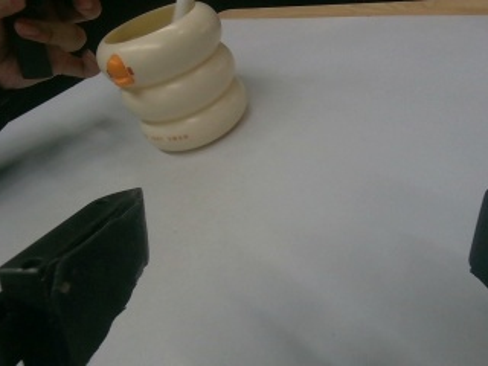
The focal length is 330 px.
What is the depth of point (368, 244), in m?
0.18
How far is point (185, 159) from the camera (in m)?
0.29
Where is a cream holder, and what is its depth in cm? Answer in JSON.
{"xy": [165, 58], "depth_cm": 23.4}
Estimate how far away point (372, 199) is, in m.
0.20
